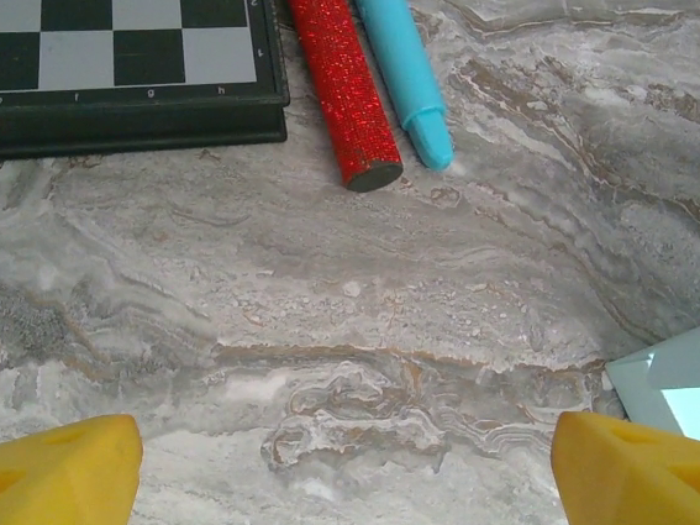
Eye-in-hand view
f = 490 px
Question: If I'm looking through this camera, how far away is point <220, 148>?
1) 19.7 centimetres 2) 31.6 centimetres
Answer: 2)

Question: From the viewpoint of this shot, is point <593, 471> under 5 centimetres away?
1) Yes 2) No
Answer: 2)

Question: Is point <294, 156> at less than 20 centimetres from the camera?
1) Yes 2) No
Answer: 2)

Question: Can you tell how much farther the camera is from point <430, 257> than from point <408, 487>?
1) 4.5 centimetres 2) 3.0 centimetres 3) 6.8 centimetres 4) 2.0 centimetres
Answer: 1)

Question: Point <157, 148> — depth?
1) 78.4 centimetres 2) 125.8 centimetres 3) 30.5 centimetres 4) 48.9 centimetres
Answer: 3)

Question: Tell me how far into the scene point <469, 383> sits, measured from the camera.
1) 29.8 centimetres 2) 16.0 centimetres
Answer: 1)

